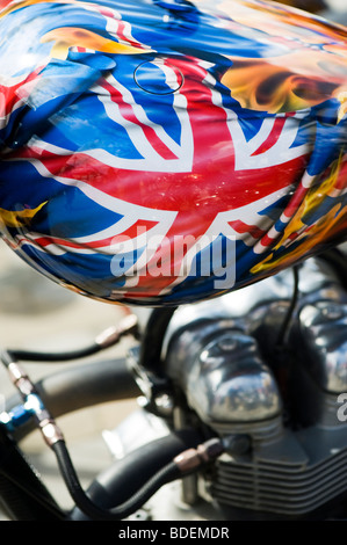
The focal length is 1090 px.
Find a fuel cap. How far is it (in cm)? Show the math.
Location: (158, 77)
Endpoints: (134, 73), (182, 81)
Size in the image = sqrt((182 - 134)**2 + (81 - 73)**2) = 49 px
True size ~ 5.8 cm
Distance from the camera = focal length * true size / size in the image = 1090 * 5.8 / 49 = 129.0 cm
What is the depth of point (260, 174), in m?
1.299
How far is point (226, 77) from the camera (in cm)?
129.5
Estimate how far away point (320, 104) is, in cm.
131.7
